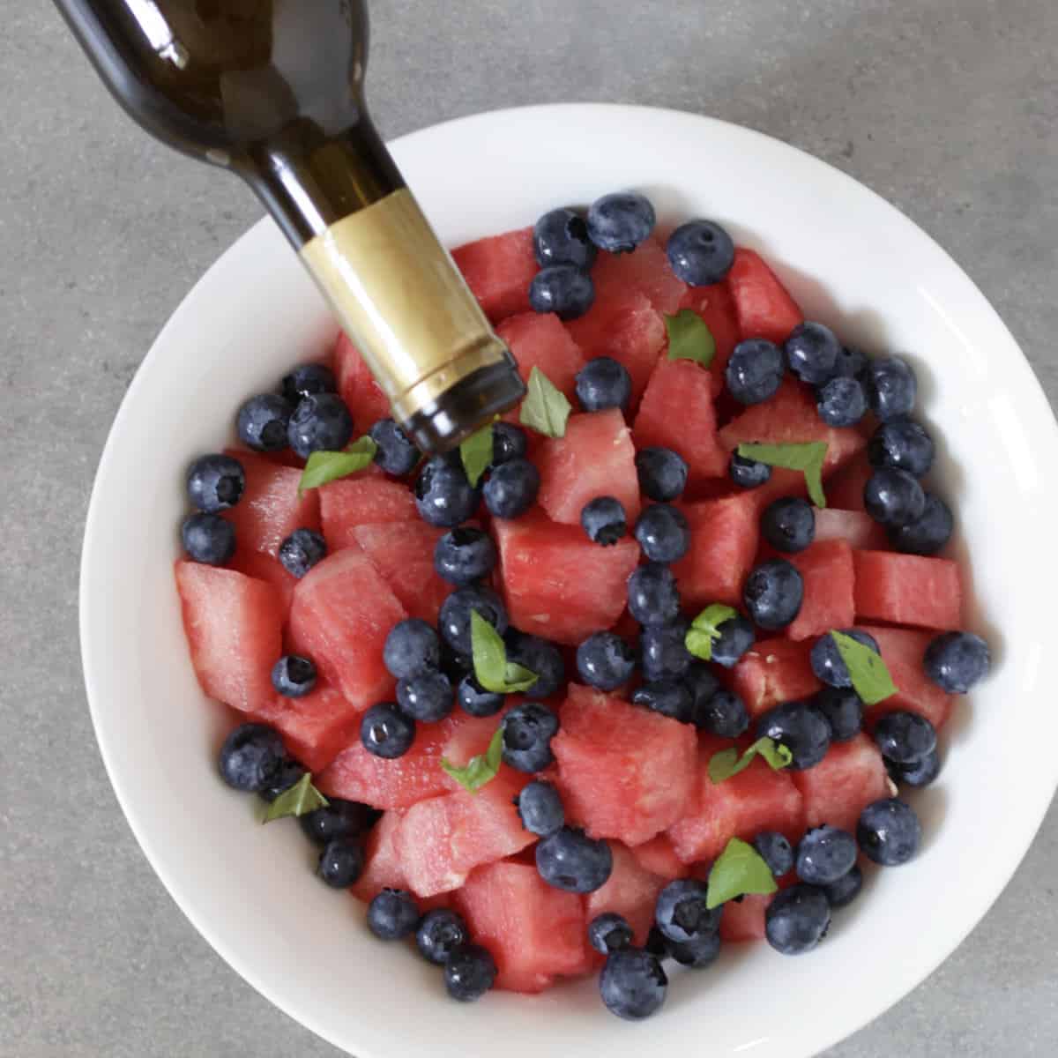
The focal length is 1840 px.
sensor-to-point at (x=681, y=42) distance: 529 millimetres.
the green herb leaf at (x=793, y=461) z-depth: 449 millimetres.
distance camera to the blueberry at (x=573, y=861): 439 millimetres.
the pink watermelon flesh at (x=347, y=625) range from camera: 448 millimetres.
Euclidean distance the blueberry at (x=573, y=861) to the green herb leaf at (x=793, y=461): 110 millimetres.
